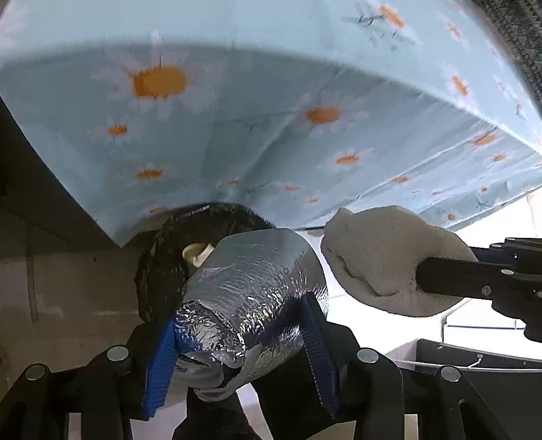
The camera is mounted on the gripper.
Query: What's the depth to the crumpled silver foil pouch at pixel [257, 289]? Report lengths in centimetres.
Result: 11.2cm
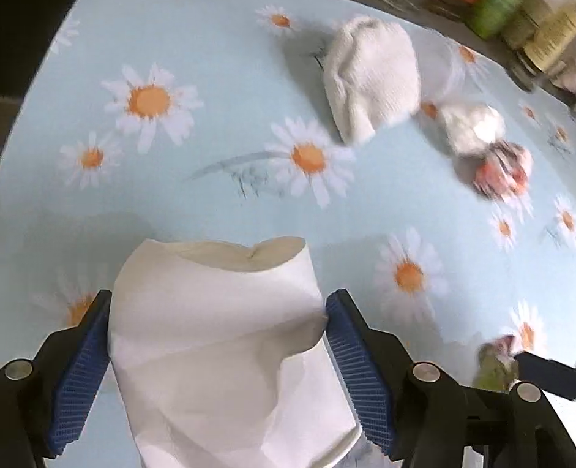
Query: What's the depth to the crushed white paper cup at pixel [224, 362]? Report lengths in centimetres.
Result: 9.9cm
